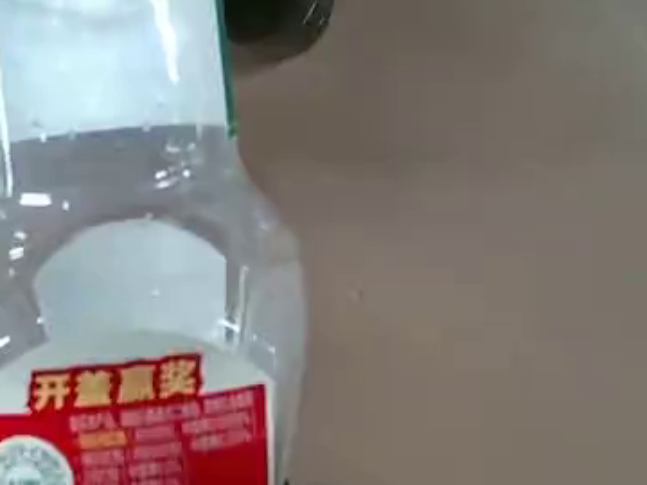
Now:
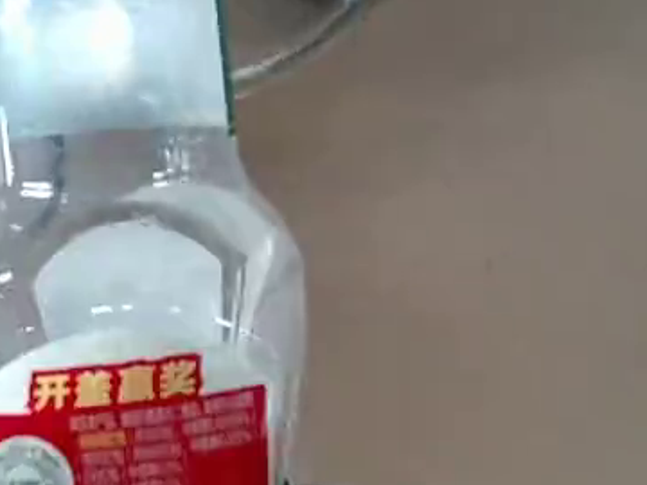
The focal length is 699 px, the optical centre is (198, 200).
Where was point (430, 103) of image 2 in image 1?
[325, 147]
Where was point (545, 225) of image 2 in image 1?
[413, 265]
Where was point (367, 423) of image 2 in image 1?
hidden
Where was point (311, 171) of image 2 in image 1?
hidden
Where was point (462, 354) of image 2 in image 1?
[335, 378]
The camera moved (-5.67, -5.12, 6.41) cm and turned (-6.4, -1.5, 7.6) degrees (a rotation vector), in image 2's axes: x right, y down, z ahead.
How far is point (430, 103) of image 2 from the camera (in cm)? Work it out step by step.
In image 1: (325, 147)
Lens distortion: small
Corrected for the turn = (325, 147) rotated by (6.4, 1.5, -7.6) degrees = (333, 49)
Disparity in x = 333 - 430 = -97 px
Pixels from centre = 333 - 198 = 135 px
Depth = (focal length * move right - pixels from centre * move ahead) / disparity = (699 * (-5.67) - 135 * 6.41) / (-97) = (-3963.33 - 865.35) / (-97) = -4828.68 / (-97) = 49.8 cm
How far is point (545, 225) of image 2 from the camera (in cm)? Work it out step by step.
In image 1: (413, 265)
Lens distortion: small
Corrected for the turn = (413, 265) rotated by (6.4, 1.5, -7.6) degrees = (434, 157)
Disparity in x = 434 - 545 = -111 px
Pixels from centre = 434 - 198 = 236 px
Depth = (focal length * move right - pixels from centre * move ahead) / disparity = (699 * (-5.67) - 236 * 6.41) / (-111) = (-3963.33 - 1512.76) / (-111) = -5476.09 / (-111) = 49.3 cm
